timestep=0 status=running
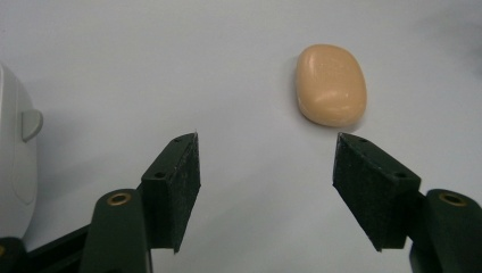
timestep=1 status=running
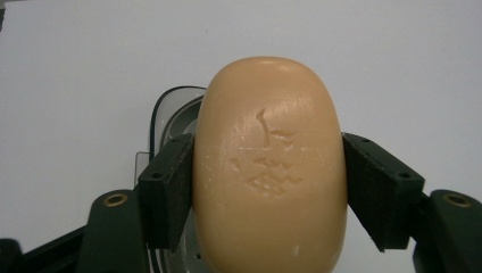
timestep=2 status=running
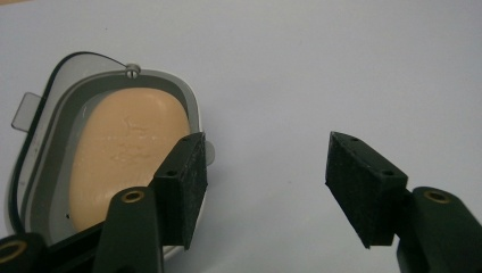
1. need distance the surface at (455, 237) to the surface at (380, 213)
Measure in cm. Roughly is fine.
2 cm.
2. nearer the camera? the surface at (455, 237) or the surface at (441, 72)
The surface at (455, 237).
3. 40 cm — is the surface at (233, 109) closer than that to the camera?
Yes.
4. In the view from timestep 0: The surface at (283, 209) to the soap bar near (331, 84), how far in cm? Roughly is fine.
10 cm.
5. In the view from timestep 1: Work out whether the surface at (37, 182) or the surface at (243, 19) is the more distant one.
The surface at (243, 19).
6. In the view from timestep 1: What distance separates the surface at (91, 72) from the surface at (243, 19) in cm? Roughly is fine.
17 cm.
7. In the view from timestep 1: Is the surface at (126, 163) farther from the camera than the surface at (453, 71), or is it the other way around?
The surface at (453, 71).
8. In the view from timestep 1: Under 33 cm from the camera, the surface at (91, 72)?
Yes.
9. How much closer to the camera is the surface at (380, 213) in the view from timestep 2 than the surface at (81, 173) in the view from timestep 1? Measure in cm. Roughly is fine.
11 cm.
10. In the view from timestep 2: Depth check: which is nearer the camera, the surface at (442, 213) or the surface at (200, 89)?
The surface at (442, 213).
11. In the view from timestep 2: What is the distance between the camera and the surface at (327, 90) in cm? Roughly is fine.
23 cm.
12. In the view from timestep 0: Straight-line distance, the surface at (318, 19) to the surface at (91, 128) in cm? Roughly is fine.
27 cm.
